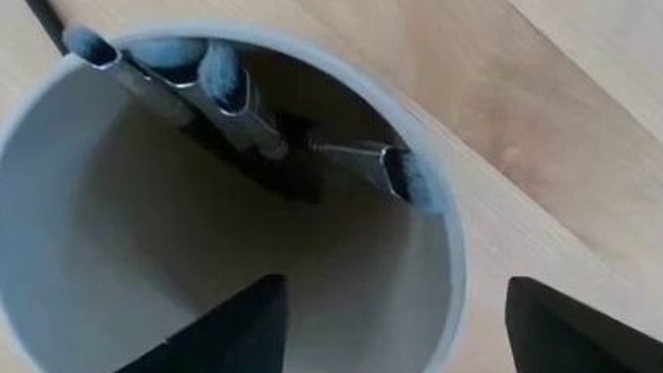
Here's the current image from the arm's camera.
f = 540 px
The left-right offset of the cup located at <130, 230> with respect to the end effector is 6 cm left.
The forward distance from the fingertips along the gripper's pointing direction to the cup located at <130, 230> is 2 cm.
